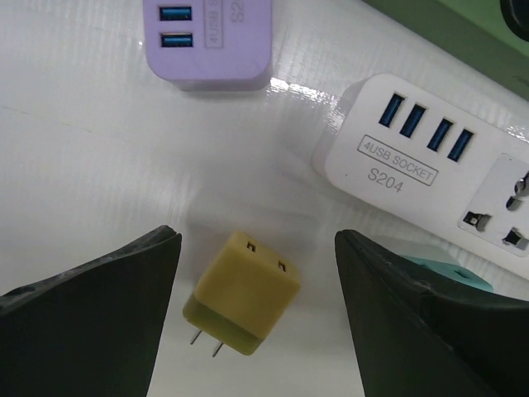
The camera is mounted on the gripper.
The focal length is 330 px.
Please report the distance between the lens and the white power strip @ [430, 174].
1. 12.9 cm 2. 8.7 cm
1. 12.9 cm

Guess how far the yellow plug @ [240, 302] is from the lens.
1. 70.4 cm 2. 153.7 cm 3. 14.7 cm 4. 32.2 cm
3. 14.7 cm

how far left-right is the purple strip @ [207, 42] relative to the hand
Report lengths in centimetres.
1.8 cm left

How far does the arm still need to advance before the fingertips are even with the purple strip @ [207, 42]?
1. 2.0 cm 2. 4.1 cm
2. 4.1 cm

Say whether the arm needs to shift left or right to align with the white power strip @ [430, 174].
1. right 2. left
1. right

What is the lateral distance, with direction, from the gripper tips to the yellow plug @ [240, 302] in centimetres?
0.7 cm left

